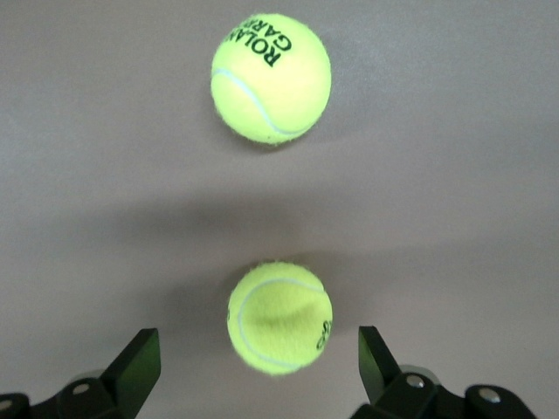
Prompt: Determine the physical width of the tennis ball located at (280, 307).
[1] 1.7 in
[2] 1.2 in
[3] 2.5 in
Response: 3

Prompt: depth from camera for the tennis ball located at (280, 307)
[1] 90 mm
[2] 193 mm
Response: 2

